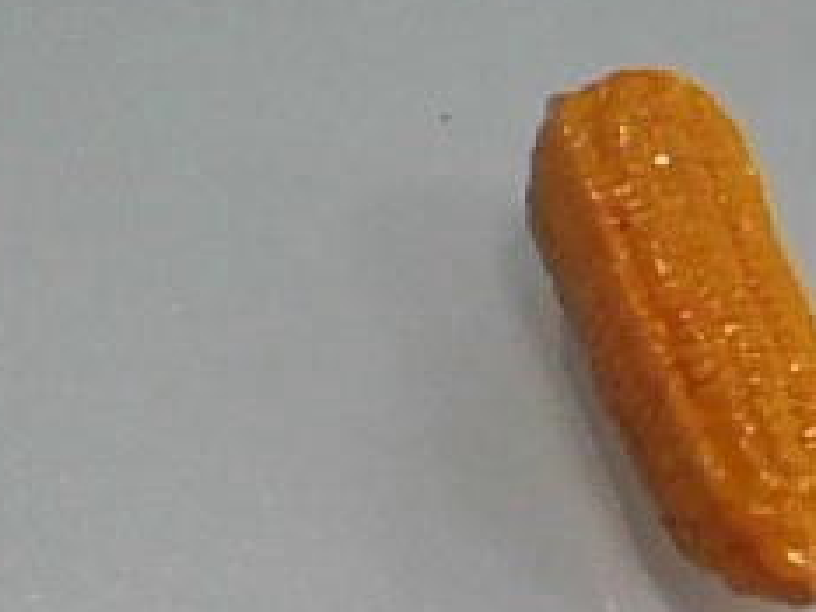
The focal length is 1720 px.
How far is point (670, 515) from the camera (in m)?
0.299
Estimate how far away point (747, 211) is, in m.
0.331
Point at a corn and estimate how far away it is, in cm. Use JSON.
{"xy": [723, 389], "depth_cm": 29.5}
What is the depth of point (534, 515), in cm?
32.1
